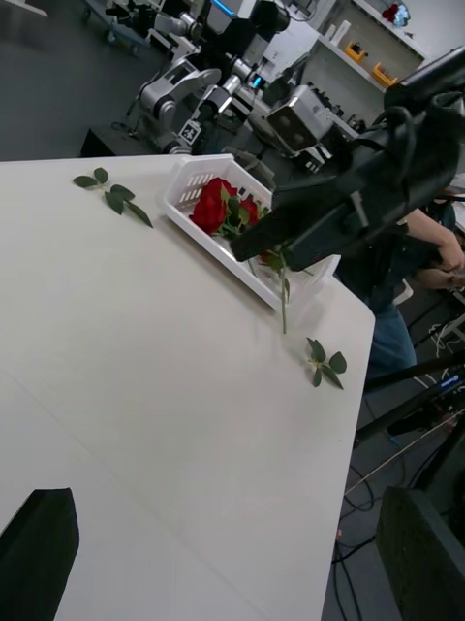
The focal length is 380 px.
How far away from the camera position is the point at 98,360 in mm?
453

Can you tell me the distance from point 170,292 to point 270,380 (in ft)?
0.709

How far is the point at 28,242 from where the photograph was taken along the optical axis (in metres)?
0.517

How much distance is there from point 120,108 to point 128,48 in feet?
6.615

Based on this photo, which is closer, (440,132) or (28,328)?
(440,132)

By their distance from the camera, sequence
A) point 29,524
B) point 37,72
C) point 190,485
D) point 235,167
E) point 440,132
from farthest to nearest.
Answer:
point 37,72, point 235,167, point 190,485, point 440,132, point 29,524

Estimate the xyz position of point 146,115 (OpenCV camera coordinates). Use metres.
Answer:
(-0.459, -1.070, 2.073)

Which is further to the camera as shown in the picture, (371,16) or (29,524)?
(371,16)

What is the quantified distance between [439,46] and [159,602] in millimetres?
5830

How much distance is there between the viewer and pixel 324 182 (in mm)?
302

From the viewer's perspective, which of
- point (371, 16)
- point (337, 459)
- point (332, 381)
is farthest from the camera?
point (371, 16)

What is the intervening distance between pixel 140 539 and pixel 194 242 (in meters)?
0.556

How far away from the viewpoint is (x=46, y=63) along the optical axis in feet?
9.734

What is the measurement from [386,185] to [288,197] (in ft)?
0.266

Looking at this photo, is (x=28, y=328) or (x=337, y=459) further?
(x=337, y=459)

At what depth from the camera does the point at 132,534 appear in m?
0.345

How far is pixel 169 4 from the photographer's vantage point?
4191mm

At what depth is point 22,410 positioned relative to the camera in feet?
1.194

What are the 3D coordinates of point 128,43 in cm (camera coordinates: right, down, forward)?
(-119.2, -312.6, 438.8)

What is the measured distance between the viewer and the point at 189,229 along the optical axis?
29.20 inches

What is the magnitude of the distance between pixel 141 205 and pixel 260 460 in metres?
0.529

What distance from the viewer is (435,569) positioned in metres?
0.083

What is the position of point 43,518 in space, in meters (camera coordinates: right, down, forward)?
(-0.044, 0.049, 0.088)
